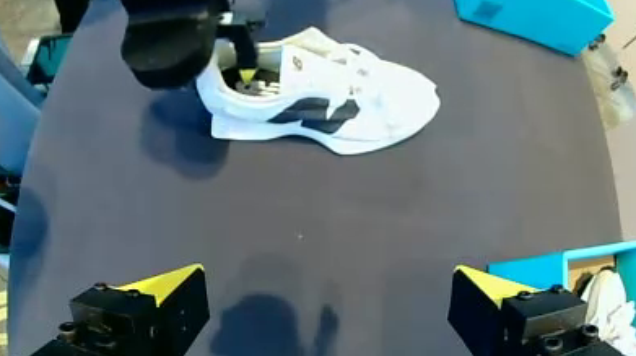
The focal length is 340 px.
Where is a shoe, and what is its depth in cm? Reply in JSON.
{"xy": [324, 90], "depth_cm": 35.0}
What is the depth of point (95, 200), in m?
0.35
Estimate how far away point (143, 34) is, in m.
0.21
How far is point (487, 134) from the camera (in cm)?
46.7
